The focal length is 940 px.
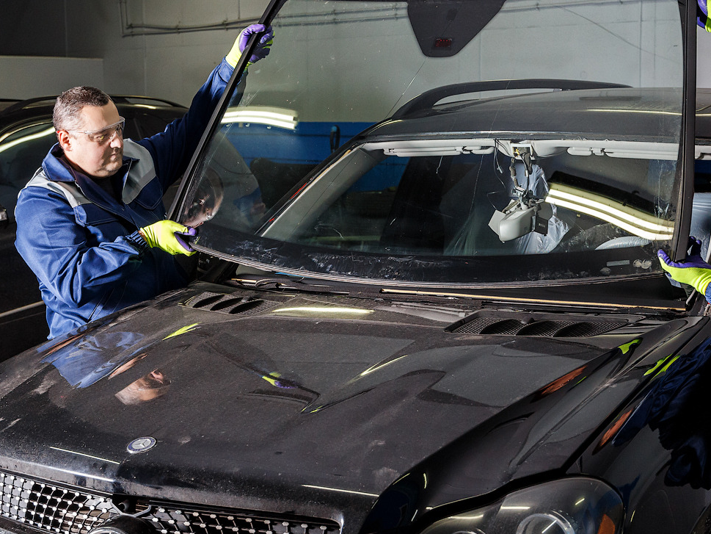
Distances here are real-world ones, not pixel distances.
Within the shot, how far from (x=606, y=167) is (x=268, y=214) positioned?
901 mm

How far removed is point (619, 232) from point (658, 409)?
1.75 ft

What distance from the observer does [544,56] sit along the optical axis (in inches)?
89.4

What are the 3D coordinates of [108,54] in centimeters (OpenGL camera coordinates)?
(-326, 282, -1272)

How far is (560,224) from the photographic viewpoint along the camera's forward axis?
6.97 feet

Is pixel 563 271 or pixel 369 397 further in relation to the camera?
pixel 563 271

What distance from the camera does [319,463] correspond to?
149 cm

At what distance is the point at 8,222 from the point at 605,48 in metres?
3.11

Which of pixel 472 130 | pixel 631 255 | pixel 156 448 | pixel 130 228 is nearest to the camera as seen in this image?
pixel 156 448

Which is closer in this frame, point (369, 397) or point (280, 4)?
point (369, 397)

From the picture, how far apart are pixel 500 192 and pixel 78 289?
1.23 meters

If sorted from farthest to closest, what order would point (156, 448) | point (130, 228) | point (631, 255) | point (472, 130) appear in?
point (130, 228) → point (472, 130) → point (631, 255) → point (156, 448)

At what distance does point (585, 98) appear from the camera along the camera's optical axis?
88.9 inches

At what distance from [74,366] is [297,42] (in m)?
1.04

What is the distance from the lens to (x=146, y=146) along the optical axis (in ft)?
10.5

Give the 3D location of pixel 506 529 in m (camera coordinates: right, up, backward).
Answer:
(0.23, -0.40, -1.42)

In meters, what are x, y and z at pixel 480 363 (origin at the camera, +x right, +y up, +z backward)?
(0.24, -0.18, -1.76)

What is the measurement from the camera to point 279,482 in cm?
147

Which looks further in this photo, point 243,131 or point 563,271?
point 243,131

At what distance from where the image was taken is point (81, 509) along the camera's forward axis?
1653 millimetres

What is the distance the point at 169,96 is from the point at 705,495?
11.0m

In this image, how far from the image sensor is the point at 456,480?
1.45m

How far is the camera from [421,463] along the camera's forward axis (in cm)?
145
